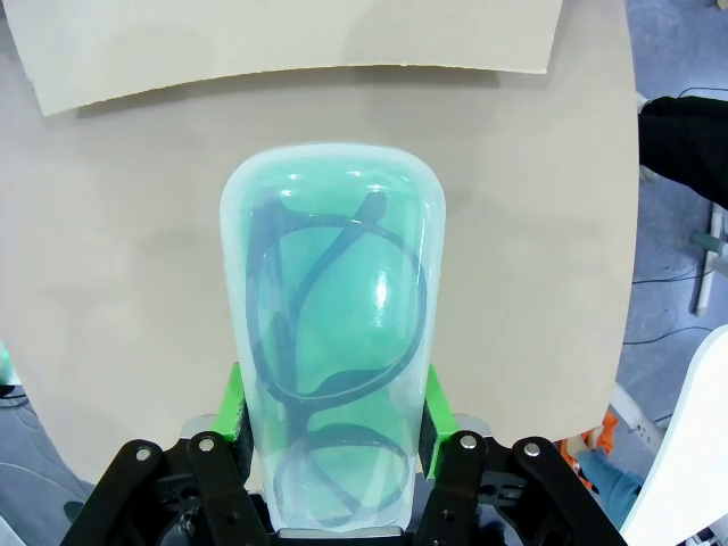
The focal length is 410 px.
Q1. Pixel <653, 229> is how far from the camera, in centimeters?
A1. Roughly 123.1 cm

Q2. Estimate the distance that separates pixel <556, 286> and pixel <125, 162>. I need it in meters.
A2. Roughly 0.345 m

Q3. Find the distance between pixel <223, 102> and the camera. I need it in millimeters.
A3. Roughly 247 mm

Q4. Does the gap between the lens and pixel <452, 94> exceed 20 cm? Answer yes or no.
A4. Yes

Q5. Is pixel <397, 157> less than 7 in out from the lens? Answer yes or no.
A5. Yes

